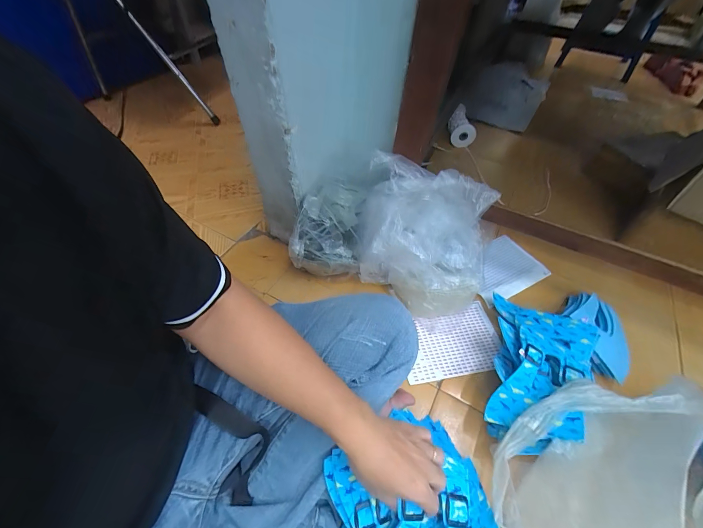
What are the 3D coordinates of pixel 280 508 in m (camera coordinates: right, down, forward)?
(-0.085, 0.292, 0.359)

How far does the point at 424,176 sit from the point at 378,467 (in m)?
0.441

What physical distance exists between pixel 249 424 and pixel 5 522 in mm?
195

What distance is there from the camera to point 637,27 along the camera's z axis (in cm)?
147.8

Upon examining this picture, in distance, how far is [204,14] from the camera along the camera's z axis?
119.5 centimetres

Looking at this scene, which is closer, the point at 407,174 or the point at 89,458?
the point at 89,458

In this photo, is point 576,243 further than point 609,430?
Yes

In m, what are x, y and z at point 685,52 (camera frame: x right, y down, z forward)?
(1.549, -0.981, 1.389)

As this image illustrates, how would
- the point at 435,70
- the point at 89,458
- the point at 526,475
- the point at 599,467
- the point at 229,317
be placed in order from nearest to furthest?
the point at 89,458 → the point at 229,317 → the point at 599,467 → the point at 526,475 → the point at 435,70

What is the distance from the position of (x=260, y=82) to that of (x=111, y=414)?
0.450m

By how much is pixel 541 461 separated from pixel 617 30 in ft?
6.855

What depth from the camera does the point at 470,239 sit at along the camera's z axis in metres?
0.604

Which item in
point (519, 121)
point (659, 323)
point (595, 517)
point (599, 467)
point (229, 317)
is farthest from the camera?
point (519, 121)

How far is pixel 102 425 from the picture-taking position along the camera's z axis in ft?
0.738

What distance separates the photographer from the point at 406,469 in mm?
310

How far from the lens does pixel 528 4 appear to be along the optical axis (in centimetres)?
132.4

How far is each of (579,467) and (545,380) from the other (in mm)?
117

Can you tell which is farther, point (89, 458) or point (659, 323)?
point (659, 323)

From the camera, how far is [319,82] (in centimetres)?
50.0

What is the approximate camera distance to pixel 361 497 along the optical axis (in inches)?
14.39

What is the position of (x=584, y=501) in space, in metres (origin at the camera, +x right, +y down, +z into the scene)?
(0.300, 0.305, 0.385)

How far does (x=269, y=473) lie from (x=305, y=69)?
587mm

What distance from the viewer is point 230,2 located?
0.374 metres
